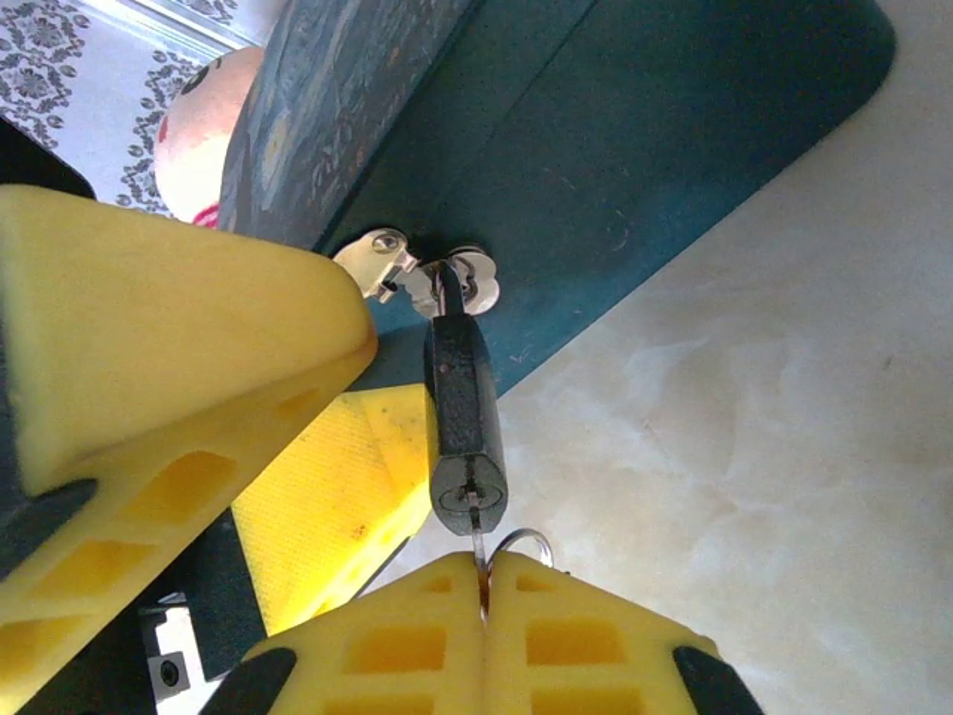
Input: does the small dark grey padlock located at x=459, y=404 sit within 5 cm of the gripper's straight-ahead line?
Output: Yes
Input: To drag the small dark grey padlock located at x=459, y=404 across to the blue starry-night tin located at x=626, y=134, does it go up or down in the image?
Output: up
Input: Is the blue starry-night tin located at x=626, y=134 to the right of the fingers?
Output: Yes
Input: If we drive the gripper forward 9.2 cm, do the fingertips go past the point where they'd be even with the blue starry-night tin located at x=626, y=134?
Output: Yes
